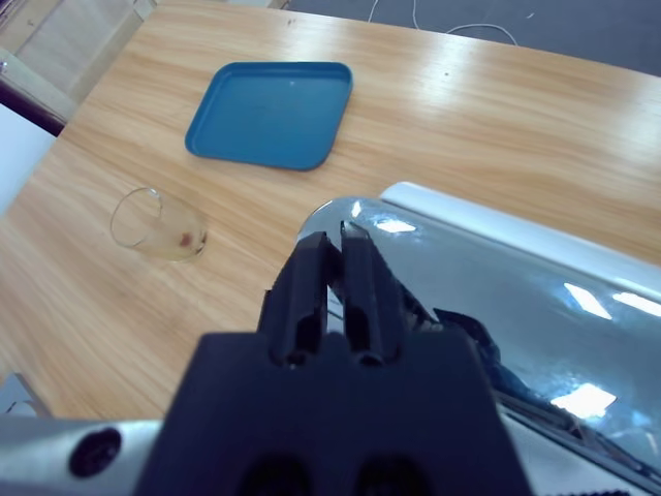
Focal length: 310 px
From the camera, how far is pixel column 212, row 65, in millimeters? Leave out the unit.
462
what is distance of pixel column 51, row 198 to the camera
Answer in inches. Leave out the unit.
19.1
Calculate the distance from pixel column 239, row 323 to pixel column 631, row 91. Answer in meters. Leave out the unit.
0.471
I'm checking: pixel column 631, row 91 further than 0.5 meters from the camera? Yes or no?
No.
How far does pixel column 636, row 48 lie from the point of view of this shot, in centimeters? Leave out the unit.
104.6
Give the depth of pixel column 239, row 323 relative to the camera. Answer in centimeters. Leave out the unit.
34.3
